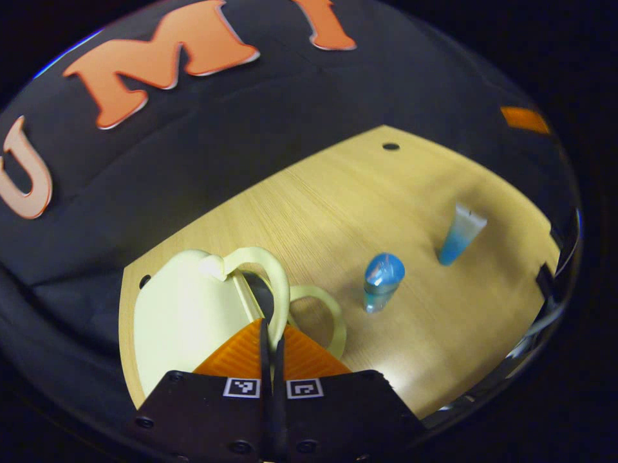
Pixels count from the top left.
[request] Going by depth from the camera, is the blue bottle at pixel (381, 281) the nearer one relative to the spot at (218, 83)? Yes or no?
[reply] yes
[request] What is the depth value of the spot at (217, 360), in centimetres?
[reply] about 7.5 centimetres
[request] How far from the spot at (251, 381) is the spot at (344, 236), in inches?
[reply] about 14.0 inches
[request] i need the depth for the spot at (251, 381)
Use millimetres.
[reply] about 58 millimetres
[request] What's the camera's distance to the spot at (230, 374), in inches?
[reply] about 2.6 inches
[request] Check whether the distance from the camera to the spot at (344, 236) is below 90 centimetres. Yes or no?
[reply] yes
